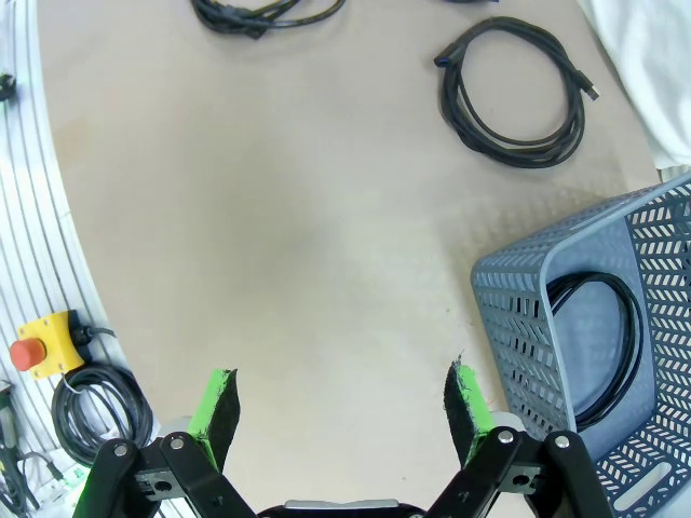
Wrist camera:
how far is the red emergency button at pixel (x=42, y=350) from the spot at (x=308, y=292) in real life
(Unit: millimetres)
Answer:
approximately 349 millimetres
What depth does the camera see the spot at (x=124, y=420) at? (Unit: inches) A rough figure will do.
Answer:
approximately 17 inches
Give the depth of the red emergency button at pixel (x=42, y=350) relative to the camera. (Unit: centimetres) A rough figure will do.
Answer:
approximately 36 centimetres
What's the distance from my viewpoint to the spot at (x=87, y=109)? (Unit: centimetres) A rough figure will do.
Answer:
approximately 29 centimetres
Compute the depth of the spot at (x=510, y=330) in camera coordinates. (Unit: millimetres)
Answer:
approximately 274 millimetres
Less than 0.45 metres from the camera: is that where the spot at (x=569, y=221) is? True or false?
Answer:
true
